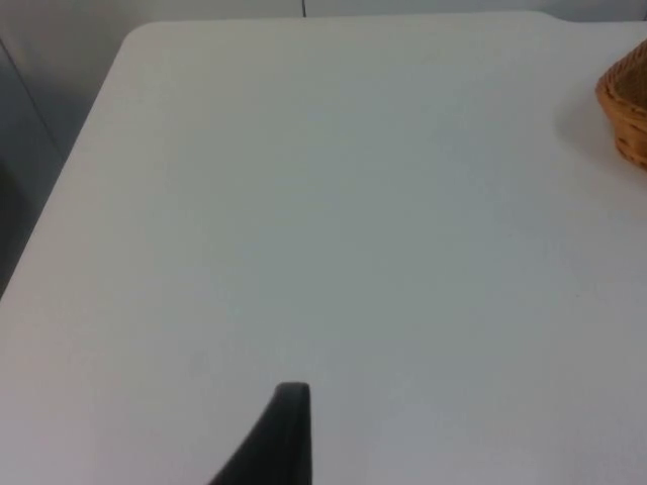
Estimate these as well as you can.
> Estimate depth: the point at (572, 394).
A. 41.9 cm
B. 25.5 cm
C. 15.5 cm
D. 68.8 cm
A. 41.9 cm
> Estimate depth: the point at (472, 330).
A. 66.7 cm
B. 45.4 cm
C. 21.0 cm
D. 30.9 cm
B. 45.4 cm
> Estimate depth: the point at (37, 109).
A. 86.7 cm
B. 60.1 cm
A. 86.7 cm
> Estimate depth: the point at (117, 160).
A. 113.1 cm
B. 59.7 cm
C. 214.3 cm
B. 59.7 cm
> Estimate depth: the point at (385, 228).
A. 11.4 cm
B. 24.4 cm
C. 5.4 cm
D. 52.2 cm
D. 52.2 cm
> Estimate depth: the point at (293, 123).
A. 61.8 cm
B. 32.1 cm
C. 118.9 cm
A. 61.8 cm
